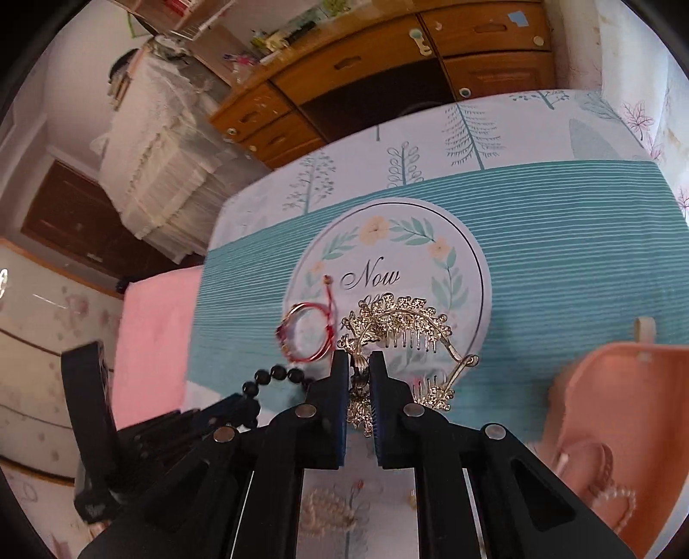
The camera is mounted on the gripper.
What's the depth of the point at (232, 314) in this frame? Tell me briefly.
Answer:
In this image, the depth of the point at (232, 314) is roughly 32.4 cm.
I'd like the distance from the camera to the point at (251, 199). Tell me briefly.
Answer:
The estimated depth of the point at (251, 199) from the camera is 39.7 cm.
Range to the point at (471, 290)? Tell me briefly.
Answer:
In camera coordinates, the point at (471, 290) has a depth of 18.4 cm.
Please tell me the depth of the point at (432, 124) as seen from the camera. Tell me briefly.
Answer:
Measured from the camera, the point at (432, 124) is 25.4 cm away.
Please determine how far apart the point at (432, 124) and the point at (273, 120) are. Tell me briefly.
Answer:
The point at (273, 120) lies at a distance from the point at (432, 124) of about 77.9 cm.
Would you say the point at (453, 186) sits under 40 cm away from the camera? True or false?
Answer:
True.
